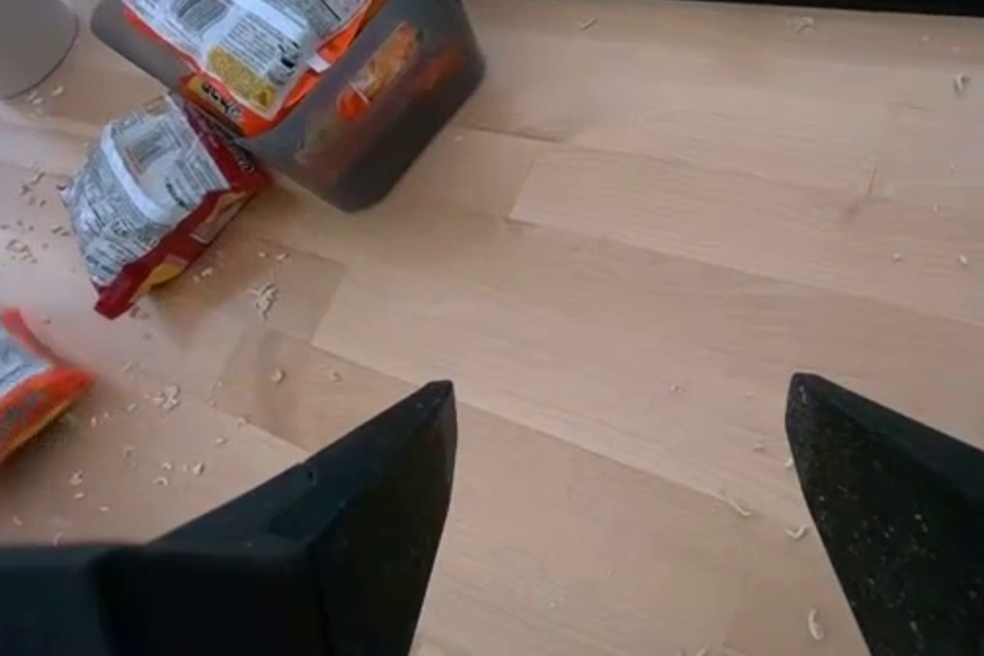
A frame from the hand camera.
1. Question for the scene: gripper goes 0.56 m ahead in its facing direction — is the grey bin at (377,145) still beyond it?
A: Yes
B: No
B
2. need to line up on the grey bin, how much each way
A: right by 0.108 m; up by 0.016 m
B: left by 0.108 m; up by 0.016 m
B
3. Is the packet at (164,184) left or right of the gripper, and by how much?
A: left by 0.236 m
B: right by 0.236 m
A
